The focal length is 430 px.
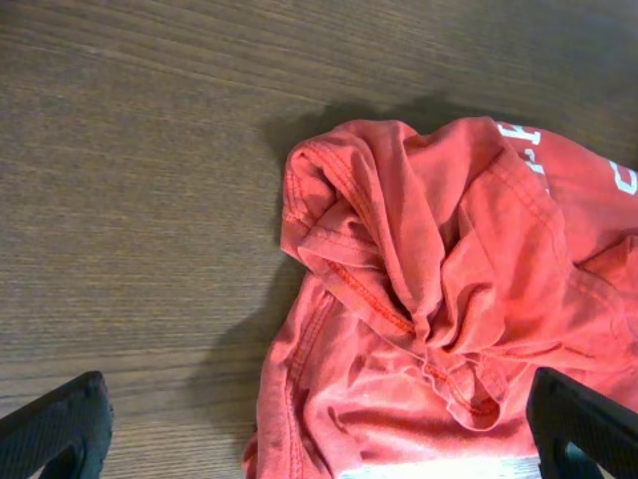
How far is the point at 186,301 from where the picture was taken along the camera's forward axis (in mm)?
219

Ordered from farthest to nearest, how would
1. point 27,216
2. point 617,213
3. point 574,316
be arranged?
1. point 617,213
2. point 574,316
3. point 27,216

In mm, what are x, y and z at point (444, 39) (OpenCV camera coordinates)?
(82, -130, 278)

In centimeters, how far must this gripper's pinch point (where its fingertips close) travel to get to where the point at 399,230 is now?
12.3

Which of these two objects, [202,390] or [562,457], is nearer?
[562,457]

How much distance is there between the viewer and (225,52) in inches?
8.98

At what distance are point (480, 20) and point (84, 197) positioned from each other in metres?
0.27

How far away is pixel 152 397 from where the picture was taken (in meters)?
0.21

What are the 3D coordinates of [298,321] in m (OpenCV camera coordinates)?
(-0.010, 0.042, 0.221)

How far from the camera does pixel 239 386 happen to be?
22.8cm

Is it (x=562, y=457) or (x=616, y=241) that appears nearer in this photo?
(x=562, y=457)

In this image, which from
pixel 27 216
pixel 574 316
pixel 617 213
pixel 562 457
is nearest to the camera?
pixel 562 457

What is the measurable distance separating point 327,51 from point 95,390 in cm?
21.9

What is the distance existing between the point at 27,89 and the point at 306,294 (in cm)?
16.1

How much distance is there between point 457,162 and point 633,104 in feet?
0.74

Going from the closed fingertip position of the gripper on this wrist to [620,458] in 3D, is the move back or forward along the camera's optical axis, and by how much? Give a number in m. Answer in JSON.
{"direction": "back", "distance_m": 0.028}

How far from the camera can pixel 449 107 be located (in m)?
0.28

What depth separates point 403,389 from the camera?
0.23 m

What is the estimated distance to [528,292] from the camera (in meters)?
0.24

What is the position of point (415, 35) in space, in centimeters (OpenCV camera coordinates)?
(6.1, -12.9, 27.1)

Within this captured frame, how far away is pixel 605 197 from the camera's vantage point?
0.942 feet

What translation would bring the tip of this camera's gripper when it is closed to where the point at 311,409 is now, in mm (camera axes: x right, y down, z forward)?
(-3, 49, 116)

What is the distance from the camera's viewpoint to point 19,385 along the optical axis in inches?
7.60

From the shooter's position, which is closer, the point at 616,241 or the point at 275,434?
the point at 275,434

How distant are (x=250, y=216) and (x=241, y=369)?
81 mm

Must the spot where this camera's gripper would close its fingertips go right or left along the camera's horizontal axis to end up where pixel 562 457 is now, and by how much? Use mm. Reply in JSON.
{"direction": "right", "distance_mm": 48}

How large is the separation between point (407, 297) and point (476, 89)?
164 mm
